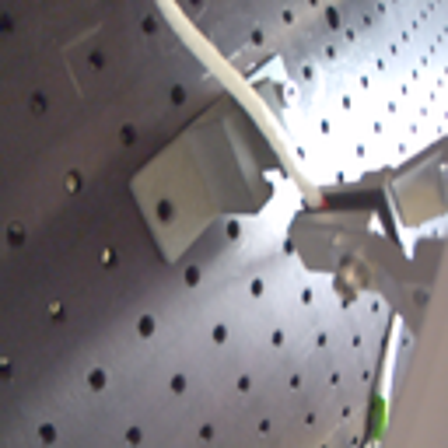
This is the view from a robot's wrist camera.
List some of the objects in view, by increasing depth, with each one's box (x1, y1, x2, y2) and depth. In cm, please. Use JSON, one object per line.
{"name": "metal bracket", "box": [130, 56, 298, 262], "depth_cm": 13.9}
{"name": "green and white pen", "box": [371, 315, 402, 448], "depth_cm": 23.3}

